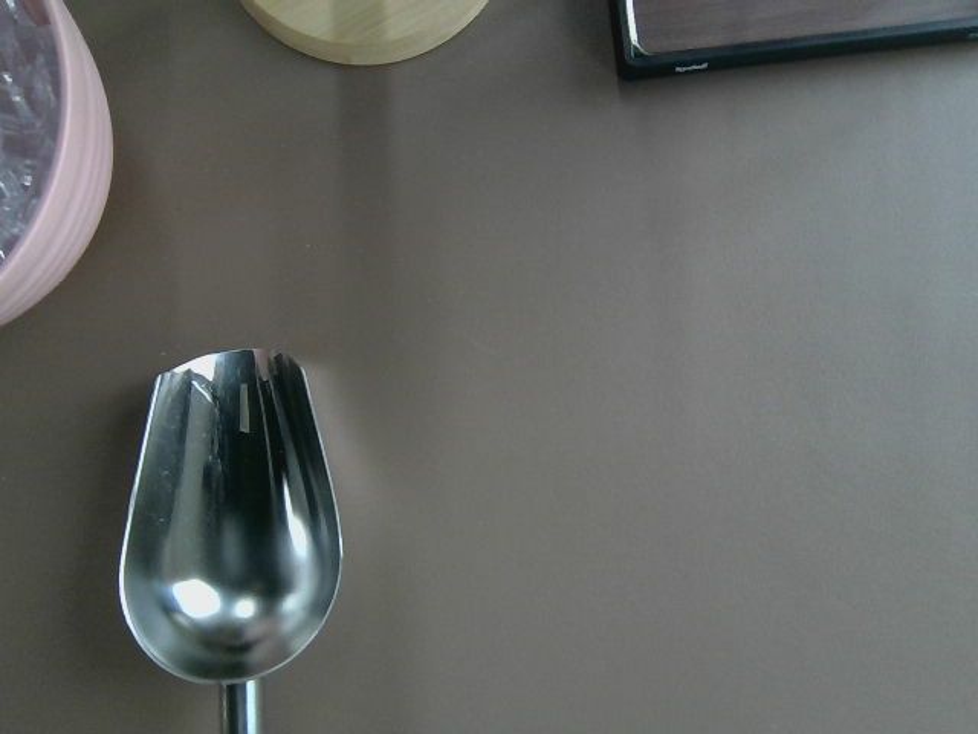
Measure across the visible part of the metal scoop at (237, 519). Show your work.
Actual size ≈ 14.5 cm
Edge pixels: (211, 681), (265, 353)
Apparent size = √((265 − 211)² + (681 − 353)²) = 332 px
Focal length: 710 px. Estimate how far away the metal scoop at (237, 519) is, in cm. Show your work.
Distance = focal length × actual size / apparent size = 710 × 14.5 / 332 = 31.0 cm
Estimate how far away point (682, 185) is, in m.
0.351
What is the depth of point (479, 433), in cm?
34.8
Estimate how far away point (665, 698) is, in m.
0.343
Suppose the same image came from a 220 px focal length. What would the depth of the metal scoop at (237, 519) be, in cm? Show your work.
Distance = focal length × actual size / apparent size = 220 × 14.5 / 332 = 9.6 cm
